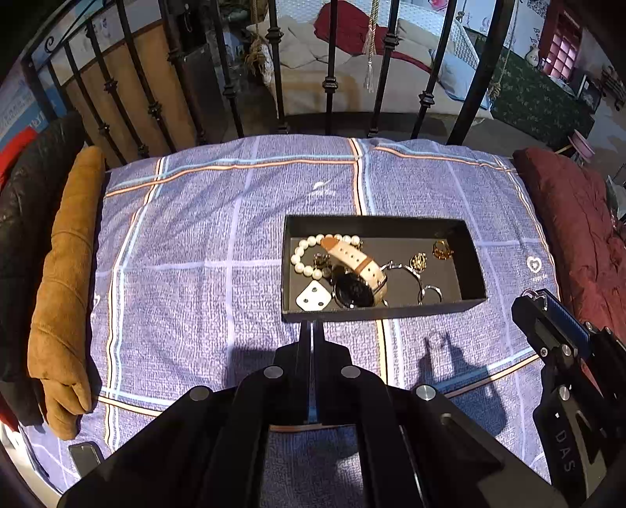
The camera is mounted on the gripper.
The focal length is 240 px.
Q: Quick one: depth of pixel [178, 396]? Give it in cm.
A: 17.9
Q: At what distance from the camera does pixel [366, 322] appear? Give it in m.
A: 0.227
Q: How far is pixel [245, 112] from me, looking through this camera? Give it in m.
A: 1.217
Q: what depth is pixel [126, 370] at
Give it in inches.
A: 7.4
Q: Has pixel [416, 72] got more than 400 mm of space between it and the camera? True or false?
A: true
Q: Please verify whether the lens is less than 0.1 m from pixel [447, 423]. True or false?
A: true
